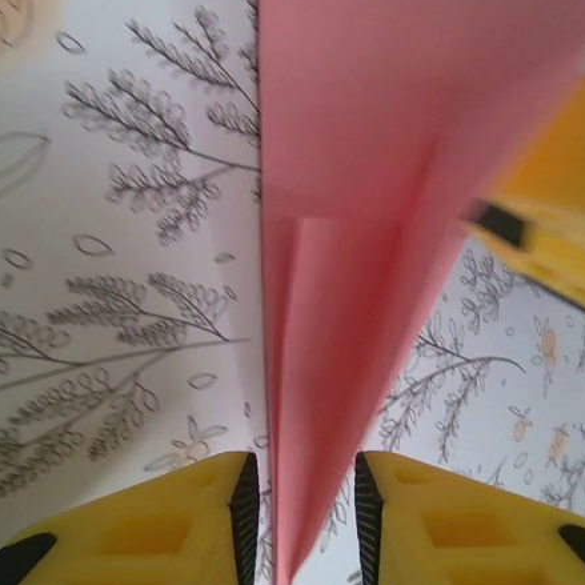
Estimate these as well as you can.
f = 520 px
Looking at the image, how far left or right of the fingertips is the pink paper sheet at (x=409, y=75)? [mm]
27 millimeters to the right
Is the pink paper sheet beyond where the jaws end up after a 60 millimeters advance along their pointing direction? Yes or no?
Yes
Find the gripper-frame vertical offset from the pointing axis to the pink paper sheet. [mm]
62 millimeters up
